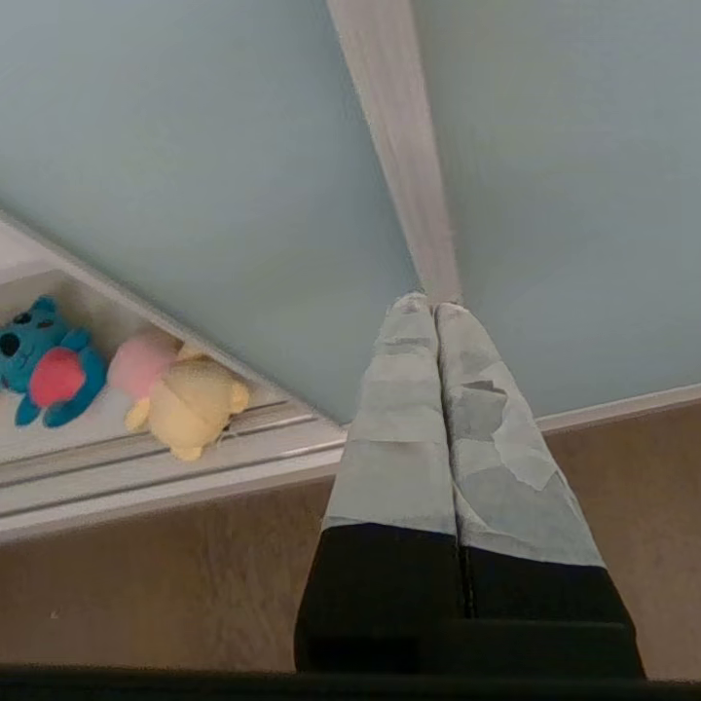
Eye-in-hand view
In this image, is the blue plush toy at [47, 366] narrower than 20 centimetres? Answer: yep
